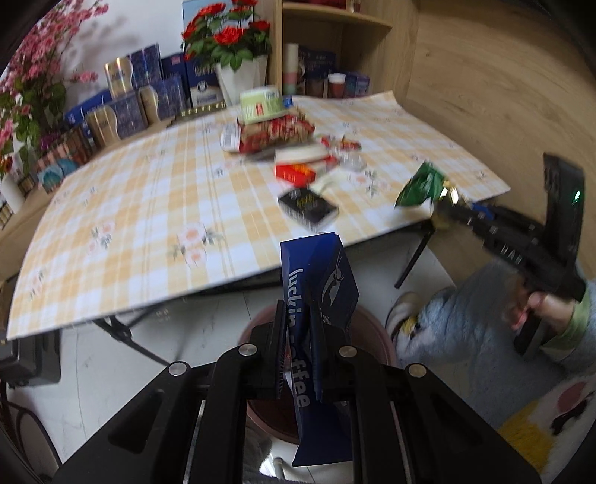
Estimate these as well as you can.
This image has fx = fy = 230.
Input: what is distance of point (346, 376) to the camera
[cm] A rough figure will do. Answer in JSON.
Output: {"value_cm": 7}
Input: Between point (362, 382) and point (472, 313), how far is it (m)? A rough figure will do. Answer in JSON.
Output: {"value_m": 0.38}
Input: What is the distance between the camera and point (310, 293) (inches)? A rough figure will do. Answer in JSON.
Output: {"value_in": 5}
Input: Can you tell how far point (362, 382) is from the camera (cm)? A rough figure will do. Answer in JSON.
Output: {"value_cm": 6}
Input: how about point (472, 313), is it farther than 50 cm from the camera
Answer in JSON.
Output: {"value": false}
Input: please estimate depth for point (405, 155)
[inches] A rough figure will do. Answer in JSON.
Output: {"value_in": 17}
